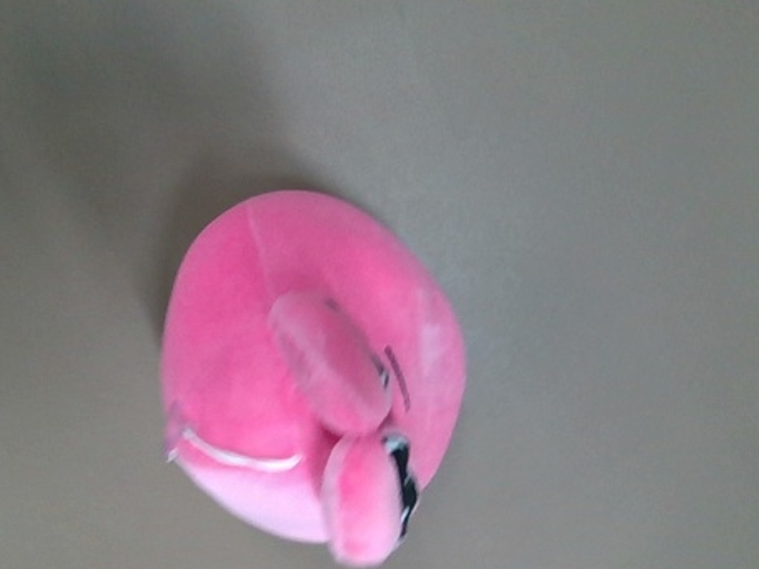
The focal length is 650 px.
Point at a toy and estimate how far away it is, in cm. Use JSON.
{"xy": [310, 366], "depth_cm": 24.2}
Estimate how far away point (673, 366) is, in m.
0.414
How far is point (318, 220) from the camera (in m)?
0.302
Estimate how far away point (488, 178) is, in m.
0.383
